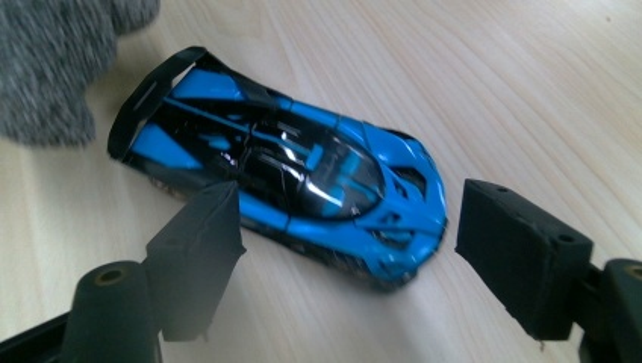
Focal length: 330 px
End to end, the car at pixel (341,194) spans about 6in.
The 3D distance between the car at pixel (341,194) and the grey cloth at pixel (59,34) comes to 5in.
